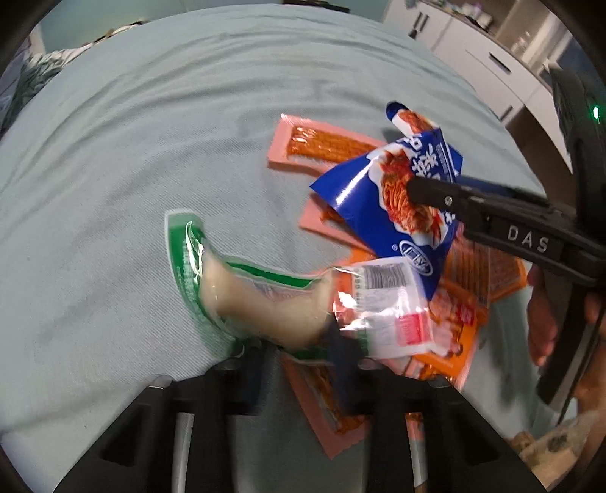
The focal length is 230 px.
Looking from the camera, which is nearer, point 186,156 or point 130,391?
point 130,391

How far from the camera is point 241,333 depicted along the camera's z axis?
3.79 inches

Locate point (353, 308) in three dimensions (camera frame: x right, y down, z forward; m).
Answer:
(0.027, 0.024, 0.111)

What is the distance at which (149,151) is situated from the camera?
0.143 metres

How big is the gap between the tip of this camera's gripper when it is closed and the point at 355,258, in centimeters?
5.0

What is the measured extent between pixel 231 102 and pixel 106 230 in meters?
0.153

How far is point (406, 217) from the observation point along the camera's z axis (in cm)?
13.4

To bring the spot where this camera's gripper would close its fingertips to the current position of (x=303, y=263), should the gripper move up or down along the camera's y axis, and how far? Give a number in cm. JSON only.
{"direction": "up", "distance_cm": 3.3}

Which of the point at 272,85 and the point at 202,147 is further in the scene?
the point at 272,85

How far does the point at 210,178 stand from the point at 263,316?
4.07 inches

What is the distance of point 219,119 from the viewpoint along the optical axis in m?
0.163

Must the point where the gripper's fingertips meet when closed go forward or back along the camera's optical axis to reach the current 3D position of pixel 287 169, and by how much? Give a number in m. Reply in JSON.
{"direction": "forward", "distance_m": 0.026}

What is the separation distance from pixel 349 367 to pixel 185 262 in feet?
0.259

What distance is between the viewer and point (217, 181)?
0.144m

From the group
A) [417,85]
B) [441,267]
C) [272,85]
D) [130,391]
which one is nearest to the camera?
[130,391]

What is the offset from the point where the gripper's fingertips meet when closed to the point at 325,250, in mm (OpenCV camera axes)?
(16, -41, 10)

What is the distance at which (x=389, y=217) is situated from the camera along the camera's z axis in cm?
13.4

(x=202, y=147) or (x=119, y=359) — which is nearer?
(x=119, y=359)

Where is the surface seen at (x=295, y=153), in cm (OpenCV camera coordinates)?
(-0.3, -7.8, 15.9)

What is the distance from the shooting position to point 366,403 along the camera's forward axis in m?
0.066

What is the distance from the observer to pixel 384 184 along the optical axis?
0.430ft

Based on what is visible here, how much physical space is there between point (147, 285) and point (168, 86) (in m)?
0.219

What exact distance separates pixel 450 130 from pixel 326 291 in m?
0.284

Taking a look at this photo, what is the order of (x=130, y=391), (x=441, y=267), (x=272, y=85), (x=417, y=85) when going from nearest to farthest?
(x=130, y=391) < (x=441, y=267) < (x=272, y=85) < (x=417, y=85)

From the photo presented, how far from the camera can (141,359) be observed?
10.0 cm

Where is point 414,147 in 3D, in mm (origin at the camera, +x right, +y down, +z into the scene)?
(77, -75, 130)

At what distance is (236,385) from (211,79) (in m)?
0.273
